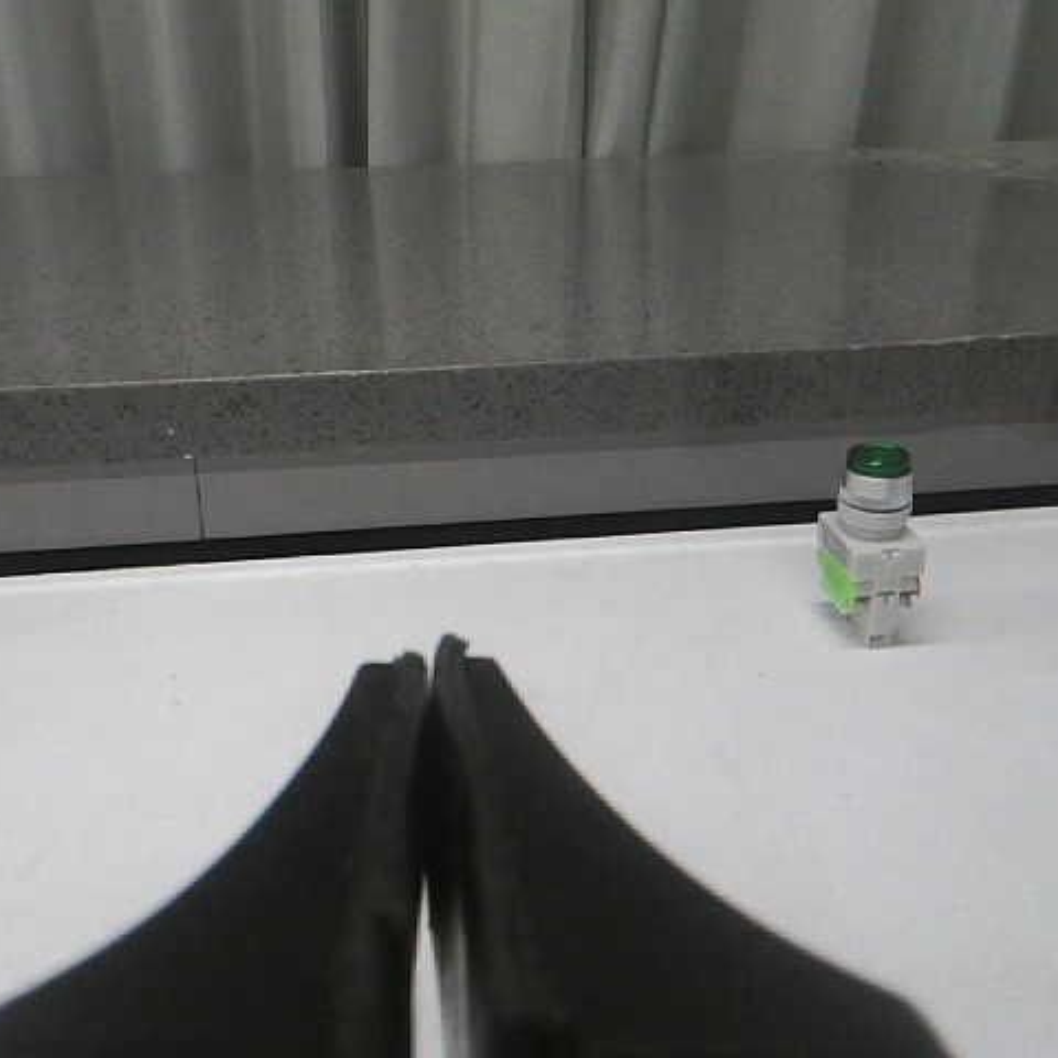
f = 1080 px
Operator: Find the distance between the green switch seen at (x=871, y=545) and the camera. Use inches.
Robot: approx. 17.1 inches
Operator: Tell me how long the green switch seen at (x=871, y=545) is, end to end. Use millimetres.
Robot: approx. 84 millimetres
